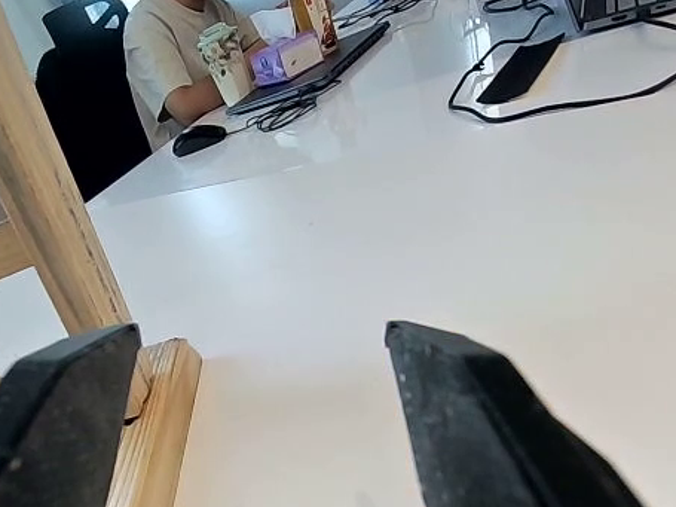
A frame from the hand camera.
Which is closer to the camera if you compare the surface at x=164, y=168 and the surface at x=413, y=260?
The surface at x=413, y=260
Which is closer to the camera if you compare the surface at x=312, y=3 and the surface at x=24, y=475?
The surface at x=24, y=475
Which is closer to the camera if you compare the surface at x=612, y=191 and the surface at x=43, y=211?
The surface at x=43, y=211
If I'm looking through this camera, how far away is the surface at x=464, y=112? Use centimeters.
Around 49.3 cm
Length of the straight line joining the surface at x=24, y=475 and the surface at x=312, y=3? Use centimeters.
Around 101.5 cm
Q: distance between the surface at x=612, y=191 and the surface at x=413, y=260? Use centimeters.
Around 11.8 cm
